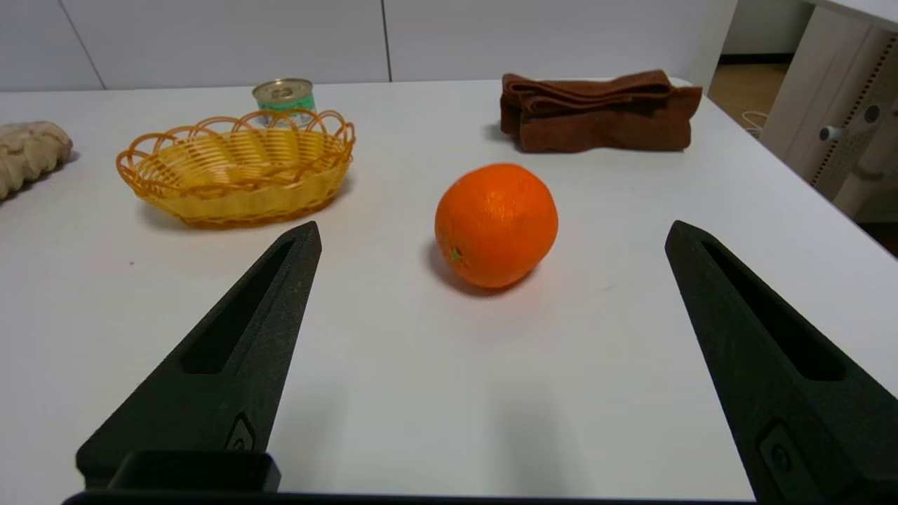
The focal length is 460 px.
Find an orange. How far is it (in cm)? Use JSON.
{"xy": [497, 224], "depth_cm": 25.5}
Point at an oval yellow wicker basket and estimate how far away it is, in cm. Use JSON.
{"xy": [236, 203], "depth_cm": 34.1}
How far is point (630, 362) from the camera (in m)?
0.250
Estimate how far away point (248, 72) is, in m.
0.625
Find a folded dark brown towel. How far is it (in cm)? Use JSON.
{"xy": [598, 110], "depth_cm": 42.3}
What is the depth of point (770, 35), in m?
2.867
